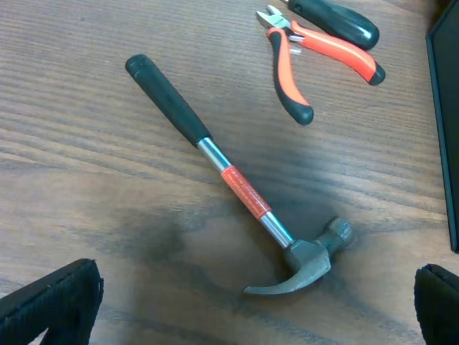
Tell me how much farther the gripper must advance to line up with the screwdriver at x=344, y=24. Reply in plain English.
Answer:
The forward offset of the screwdriver at x=344, y=24 from the gripper's fingertips along the tool axis is 19.3 centimetres.
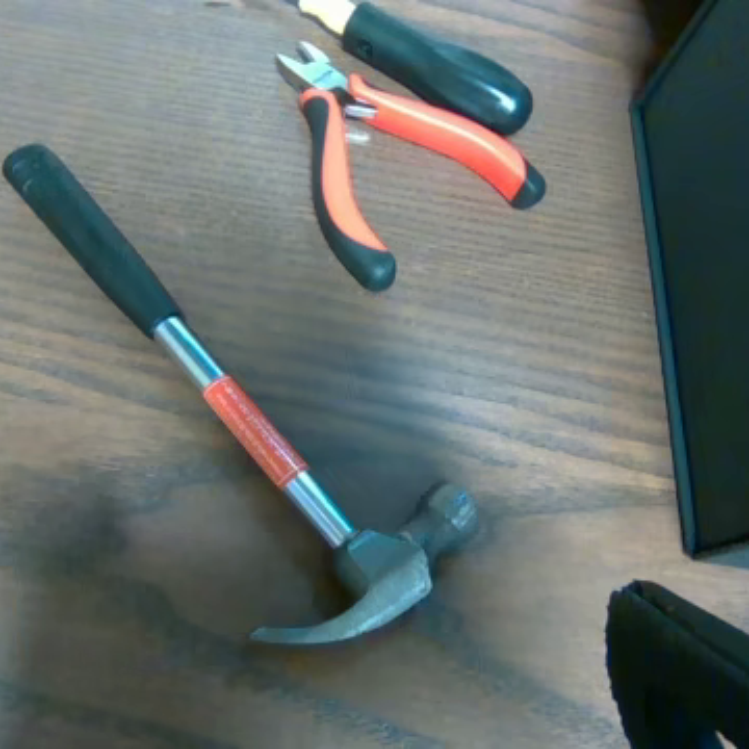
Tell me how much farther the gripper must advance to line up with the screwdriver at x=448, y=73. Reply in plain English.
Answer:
The forward offset of the screwdriver at x=448, y=73 from the gripper's fingertips along the tool axis is 19.6 centimetres.
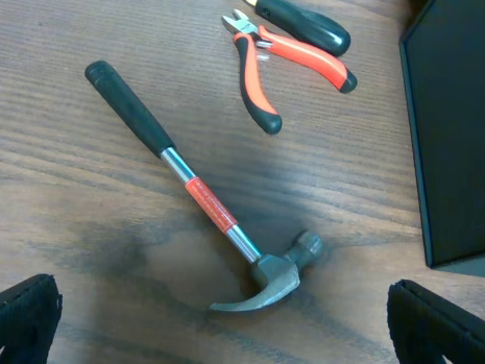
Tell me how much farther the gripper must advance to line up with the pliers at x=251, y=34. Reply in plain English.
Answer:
The forward offset of the pliers at x=251, y=34 from the gripper's fingertips along the tool axis is 19.2 centimetres.
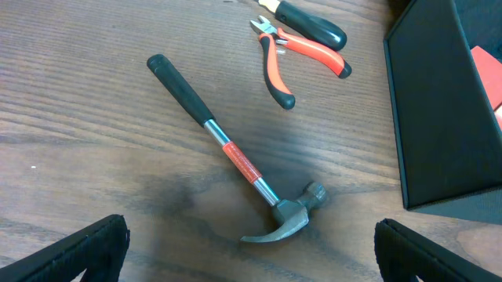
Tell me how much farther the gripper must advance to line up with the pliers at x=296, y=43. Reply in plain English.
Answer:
The forward offset of the pliers at x=296, y=43 from the gripper's fingertips along the tool axis is 18.6 centimetres.
